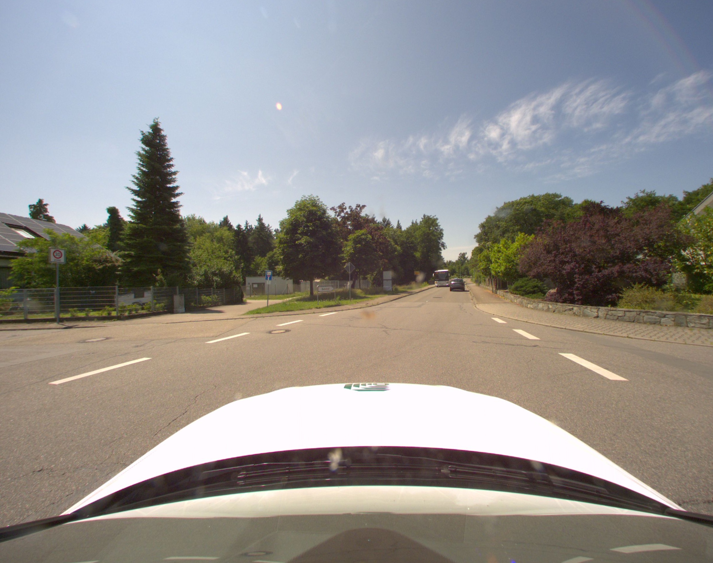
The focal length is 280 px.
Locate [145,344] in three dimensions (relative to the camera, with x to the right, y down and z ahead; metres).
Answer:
(-5.74, 1.69, 7.68)

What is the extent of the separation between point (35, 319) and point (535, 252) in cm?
2379

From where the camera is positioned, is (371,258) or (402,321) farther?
(371,258)

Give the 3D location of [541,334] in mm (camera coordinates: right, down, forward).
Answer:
(5034, 1423, 7453)

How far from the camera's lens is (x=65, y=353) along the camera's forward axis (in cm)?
691

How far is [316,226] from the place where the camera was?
24723 mm

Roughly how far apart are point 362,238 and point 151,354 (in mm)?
24198

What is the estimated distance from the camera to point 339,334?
25.9 ft

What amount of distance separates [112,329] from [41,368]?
6.21m

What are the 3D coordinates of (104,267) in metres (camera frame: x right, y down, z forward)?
(-16.78, -0.97, 18.88)

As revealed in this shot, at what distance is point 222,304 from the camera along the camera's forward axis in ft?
82.5

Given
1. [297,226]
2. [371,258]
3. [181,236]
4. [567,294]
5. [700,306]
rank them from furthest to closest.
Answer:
[371,258] → [297,226] → [181,236] → [567,294] → [700,306]

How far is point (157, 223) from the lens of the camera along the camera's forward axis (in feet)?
65.0

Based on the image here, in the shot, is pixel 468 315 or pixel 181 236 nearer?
pixel 468 315

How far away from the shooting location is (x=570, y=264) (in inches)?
474

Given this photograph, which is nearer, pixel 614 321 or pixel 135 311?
pixel 614 321

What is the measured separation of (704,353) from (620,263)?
7.76m

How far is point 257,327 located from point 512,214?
82782mm

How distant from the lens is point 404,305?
55.2 feet

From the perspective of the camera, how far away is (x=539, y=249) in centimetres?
1384

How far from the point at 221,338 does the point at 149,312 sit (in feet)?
34.4

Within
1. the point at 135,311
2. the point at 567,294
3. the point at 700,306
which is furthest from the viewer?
the point at 135,311

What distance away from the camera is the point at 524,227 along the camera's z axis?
75.5 m
